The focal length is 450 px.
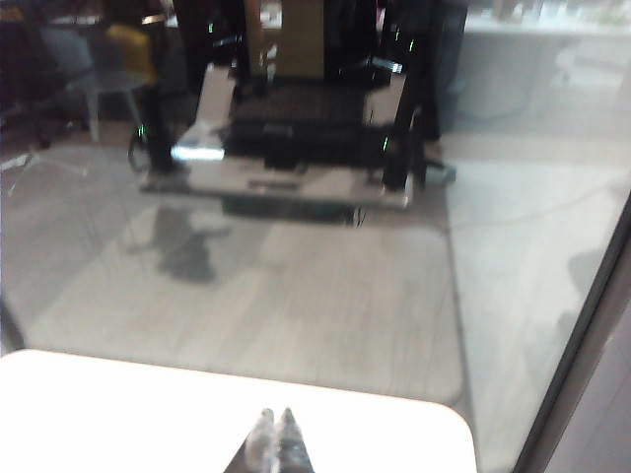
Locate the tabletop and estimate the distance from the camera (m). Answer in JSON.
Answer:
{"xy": [149, 404], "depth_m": 0.645}

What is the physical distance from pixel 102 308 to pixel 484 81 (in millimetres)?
594

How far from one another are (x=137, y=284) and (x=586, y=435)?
0.627 meters

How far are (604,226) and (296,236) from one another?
1.127 feet

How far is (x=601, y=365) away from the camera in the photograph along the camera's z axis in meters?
0.509

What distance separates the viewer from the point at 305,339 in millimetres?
639

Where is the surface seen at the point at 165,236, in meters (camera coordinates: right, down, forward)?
(-0.200, 0.003, 0.576)

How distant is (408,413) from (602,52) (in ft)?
1.626

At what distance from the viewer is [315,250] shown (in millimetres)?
556

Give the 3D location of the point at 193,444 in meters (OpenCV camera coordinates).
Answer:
(-0.168, 0.277, 0.595)

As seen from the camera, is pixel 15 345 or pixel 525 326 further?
pixel 15 345

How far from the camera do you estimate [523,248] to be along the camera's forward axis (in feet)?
1.701

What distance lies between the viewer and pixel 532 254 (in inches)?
20.50

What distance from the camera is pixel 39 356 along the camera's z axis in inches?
28.22

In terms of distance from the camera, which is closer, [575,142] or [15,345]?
[575,142]

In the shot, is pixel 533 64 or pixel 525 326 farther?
pixel 525 326

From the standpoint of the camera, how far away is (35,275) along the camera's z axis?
25.51 inches

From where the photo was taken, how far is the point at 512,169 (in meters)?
0.487
